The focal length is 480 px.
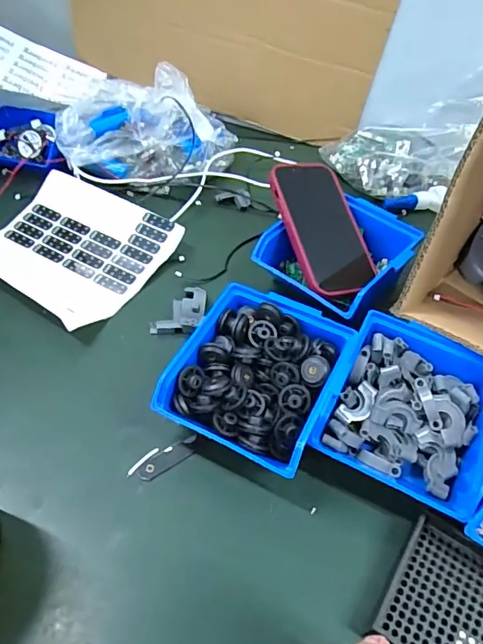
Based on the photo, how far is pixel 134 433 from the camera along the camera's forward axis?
403 mm

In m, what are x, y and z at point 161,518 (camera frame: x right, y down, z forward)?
(-0.059, 0.144, 0.354)

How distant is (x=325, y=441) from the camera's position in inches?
14.17

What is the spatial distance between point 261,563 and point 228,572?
2.4 centimetres

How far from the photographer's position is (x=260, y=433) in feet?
1.160

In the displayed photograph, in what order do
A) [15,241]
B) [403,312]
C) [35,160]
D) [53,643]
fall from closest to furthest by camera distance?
[53,643] → [403,312] → [15,241] → [35,160]

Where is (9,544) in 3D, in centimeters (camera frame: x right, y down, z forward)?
(-16.2, 15.5, 33.6)

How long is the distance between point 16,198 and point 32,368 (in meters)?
0.268

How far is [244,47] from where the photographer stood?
0.721 meters

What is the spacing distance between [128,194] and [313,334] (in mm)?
337

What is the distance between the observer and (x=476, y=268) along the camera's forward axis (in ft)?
1.567

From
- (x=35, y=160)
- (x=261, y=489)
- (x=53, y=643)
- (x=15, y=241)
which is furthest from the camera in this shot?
(x=35, y=160)

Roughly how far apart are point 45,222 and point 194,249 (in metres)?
0.181

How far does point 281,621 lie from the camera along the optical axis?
1.036 ft

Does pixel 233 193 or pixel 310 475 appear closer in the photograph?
pixel 310 475

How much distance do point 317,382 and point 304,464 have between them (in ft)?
0.211

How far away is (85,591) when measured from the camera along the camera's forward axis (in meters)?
0.321

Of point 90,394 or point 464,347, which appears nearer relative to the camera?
point 464,347

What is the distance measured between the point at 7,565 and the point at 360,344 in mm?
301

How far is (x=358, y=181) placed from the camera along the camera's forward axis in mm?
625

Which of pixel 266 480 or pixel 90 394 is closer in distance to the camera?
pixel 266 480

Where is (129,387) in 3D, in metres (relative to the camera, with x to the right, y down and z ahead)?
(-0.101, 0.059, 0.433)

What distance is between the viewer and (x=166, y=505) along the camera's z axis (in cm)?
35.9
